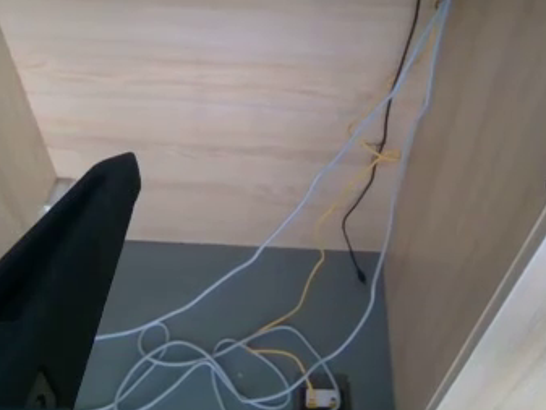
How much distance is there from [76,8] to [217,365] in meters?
0.739

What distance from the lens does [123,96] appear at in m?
1.061

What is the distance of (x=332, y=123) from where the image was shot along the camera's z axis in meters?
1.063

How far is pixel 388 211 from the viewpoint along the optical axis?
122.5cm

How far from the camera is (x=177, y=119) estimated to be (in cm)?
109.2

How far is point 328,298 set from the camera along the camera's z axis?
4.154 feet

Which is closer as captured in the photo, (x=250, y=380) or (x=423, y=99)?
(x=423, y=99)

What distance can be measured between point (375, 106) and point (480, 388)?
524 mm

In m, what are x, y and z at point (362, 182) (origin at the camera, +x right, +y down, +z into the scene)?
(0.195, -0.048, 1.171)

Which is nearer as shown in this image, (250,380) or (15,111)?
(15,111)

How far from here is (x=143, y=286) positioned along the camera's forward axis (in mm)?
1299

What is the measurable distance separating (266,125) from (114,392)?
62.5 cm

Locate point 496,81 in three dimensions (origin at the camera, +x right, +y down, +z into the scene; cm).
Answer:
(27.5, -15.0, 65.1)

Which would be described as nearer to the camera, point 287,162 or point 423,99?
point 423,99

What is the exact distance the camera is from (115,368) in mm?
1185

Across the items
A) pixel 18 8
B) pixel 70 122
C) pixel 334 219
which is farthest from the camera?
pixel 334 219

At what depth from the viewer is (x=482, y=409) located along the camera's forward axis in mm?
832

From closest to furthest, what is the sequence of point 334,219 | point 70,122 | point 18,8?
point 18,8 < point 70,122 < point 334,219

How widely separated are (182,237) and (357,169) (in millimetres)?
481

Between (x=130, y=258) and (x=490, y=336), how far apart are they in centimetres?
92.7

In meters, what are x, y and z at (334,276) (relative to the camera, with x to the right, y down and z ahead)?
(0.150, 0.169, 1.298)

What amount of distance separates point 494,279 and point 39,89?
878mm

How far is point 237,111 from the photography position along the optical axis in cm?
106.1
